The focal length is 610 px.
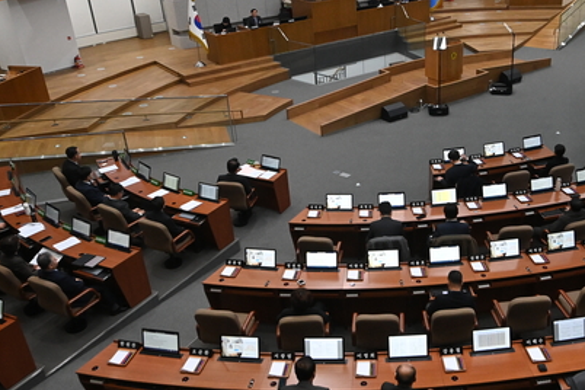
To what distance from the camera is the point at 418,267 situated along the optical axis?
729cm

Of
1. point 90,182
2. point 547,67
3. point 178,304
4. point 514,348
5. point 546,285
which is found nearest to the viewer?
point 514,348

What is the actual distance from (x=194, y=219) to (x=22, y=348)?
2.86m

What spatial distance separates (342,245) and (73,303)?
3.44 m

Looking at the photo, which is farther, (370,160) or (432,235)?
(370,160)

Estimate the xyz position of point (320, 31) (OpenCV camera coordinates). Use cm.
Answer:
(86, -460, 1736)

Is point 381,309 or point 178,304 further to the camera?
point 178,304

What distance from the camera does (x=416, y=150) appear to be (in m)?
12.2

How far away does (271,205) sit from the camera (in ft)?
34.3

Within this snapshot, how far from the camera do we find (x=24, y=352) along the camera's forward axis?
7191 mm

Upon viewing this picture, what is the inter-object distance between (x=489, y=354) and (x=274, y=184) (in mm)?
5268

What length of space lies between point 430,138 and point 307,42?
19.5 feet

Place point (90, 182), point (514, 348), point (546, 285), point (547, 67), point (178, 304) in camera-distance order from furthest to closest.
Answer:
point (547, 67) → point (90, 182) → point (178, 304) → point (546, 285) → point (514, 348)

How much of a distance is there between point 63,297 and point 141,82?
362 inches

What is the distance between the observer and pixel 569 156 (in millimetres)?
11130

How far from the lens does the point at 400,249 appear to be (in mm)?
7467

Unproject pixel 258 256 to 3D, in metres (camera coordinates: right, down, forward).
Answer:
(-0.39, 0.77, 7.72)

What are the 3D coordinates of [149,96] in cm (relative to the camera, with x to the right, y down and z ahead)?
(-321, -226, 1493)

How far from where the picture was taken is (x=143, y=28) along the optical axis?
1917cm

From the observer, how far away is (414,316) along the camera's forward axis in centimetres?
728

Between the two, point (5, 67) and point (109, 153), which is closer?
point (109, 153)

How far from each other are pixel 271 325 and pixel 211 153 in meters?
5.77

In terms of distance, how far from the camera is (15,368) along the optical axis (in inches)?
280
